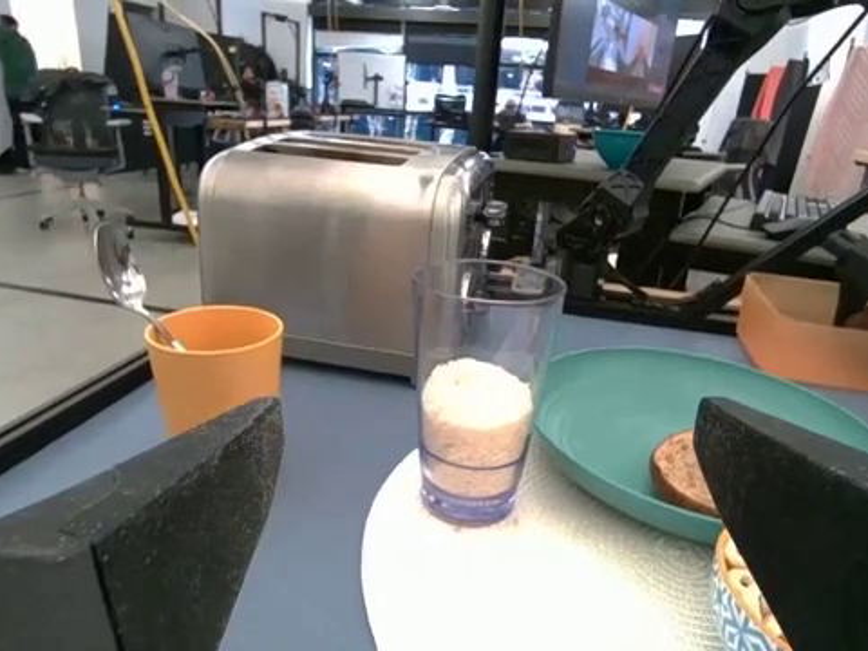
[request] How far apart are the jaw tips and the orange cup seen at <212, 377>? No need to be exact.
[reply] 27cm
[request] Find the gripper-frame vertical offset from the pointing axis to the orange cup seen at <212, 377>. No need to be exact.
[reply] down: 9cm
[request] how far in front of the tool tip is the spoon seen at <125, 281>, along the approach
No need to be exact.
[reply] 24cm
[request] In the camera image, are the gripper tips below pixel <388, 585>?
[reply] no
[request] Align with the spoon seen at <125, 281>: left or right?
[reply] left
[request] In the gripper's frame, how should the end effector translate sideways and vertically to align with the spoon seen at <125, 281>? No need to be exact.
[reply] left: 20cm and down: 3cm
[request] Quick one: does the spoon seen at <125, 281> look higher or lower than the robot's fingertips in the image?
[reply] higher
